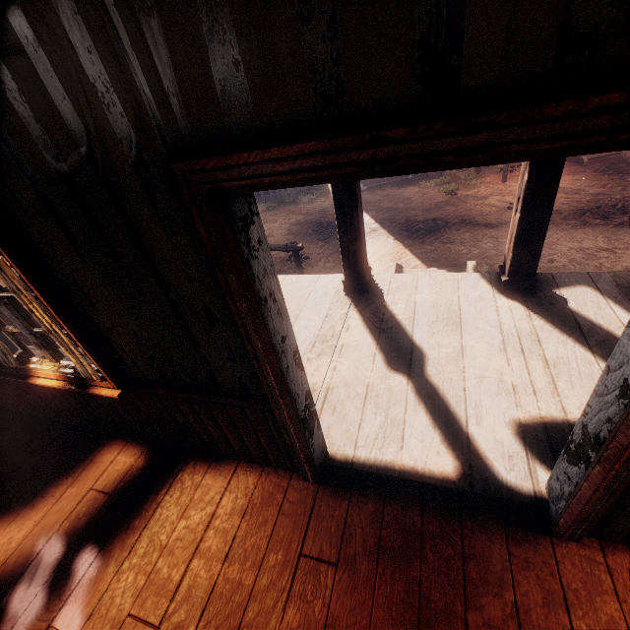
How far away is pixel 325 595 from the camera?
1.90 m

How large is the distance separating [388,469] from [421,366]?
1.12m

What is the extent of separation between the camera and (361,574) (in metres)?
1.95

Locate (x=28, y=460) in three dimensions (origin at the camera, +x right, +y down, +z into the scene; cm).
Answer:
(-285, 144, 313)

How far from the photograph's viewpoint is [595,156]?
9562 millimetres

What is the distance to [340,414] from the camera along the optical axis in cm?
288

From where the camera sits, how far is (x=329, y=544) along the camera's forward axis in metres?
2.10

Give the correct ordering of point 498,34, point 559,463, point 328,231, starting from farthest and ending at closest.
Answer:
point 328,231 > point 559,463 > point 498,34

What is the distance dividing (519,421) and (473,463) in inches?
21.6

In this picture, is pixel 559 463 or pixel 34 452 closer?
pixel 559 463

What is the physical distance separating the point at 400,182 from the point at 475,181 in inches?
101

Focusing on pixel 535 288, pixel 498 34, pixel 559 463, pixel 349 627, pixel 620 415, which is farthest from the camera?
pixel 535 288

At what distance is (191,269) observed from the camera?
60.5 inches

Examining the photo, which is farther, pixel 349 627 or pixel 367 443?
pixel 367 443

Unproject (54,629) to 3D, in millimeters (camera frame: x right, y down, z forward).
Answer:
(-1656, 2001, 2004)

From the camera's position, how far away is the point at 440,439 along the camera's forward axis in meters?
2.51

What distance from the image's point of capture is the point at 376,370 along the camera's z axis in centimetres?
322

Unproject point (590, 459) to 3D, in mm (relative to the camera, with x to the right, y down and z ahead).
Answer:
(1361, 714, 1559)

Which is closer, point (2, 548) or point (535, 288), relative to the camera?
point (2, 548)

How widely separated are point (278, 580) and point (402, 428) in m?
1.37

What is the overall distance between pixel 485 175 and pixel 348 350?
9.98m

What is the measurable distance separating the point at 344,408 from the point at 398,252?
5.19 metres

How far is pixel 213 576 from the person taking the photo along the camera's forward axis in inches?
81.7
